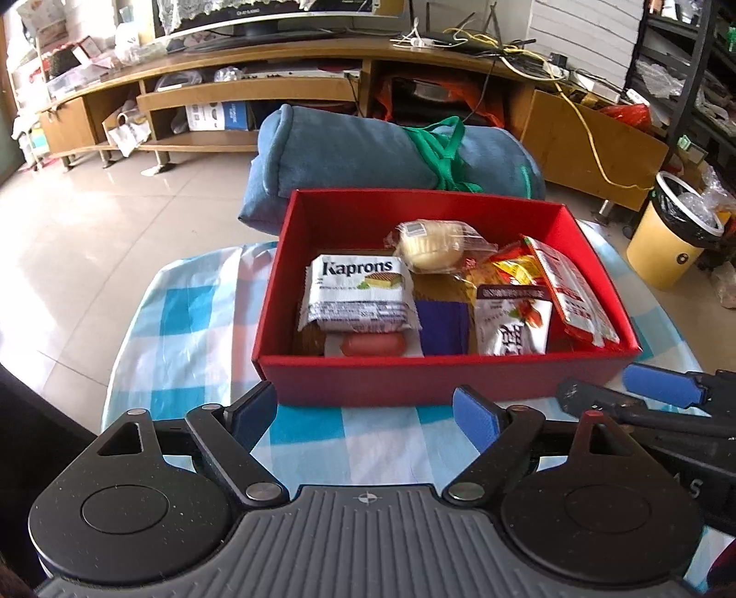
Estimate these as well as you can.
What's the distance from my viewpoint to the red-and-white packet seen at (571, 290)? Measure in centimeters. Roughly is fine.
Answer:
around 23 cm
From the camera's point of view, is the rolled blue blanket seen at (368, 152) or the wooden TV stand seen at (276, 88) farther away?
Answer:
the wooden TV stand
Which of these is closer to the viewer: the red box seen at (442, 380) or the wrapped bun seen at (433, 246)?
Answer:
the red box
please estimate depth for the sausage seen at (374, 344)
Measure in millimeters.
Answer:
around 238 mm
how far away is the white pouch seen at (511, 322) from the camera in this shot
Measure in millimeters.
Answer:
around 240 mm
